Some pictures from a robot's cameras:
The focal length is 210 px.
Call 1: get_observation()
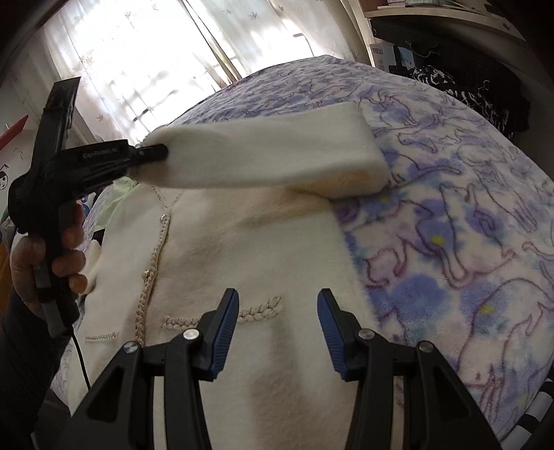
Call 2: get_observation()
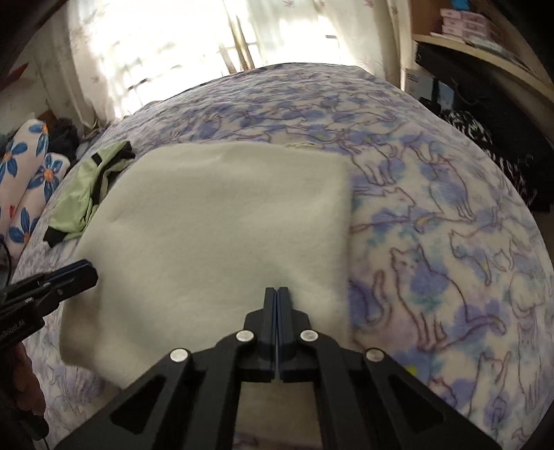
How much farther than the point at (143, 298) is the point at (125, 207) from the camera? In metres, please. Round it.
The point at (125, 207) is farther by 0.05m.
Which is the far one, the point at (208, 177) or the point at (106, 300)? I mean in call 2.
The point at (208, 177), it's more distant.
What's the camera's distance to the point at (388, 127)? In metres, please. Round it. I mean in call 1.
Around 0.28m.
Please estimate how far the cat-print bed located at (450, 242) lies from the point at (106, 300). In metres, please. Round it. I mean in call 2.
Somewhere around 0.33m.
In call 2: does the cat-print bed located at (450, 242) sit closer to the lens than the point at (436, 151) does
yep
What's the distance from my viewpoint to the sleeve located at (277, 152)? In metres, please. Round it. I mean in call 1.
Estimated at 0.21m.
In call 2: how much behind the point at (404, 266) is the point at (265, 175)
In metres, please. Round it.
0.03m behind.
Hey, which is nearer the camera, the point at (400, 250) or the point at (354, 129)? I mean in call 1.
The point at (400, 250) is closest.
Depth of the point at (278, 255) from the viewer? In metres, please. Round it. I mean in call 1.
0.21m.
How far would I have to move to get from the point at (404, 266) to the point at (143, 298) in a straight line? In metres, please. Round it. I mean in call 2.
Somewhere around 0.22m.
